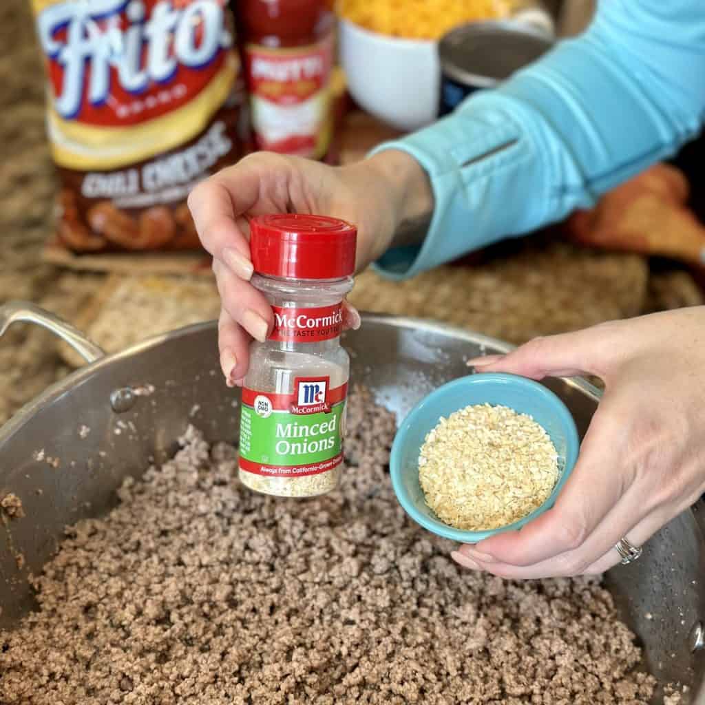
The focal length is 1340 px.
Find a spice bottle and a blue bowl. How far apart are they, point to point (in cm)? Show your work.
Spice bottle: pixel (297, 357), depth ≈ 53.1 cm
Blue bowl: pixel (460, 400), depth ≈ 56.2 cm
Gap across the image ≈ 6.9 cm
Depth gap = 56.2 − 53.1 = 3.1 cm
Straight-line distance = √(gap across the image² + depth gap²) = √(6.9² + 3.1²) = 7.6 cm
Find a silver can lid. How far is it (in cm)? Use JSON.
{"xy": [489, 51], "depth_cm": 77.6}
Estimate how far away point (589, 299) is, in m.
0.80
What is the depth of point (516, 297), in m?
0.80
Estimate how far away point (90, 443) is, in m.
0.58
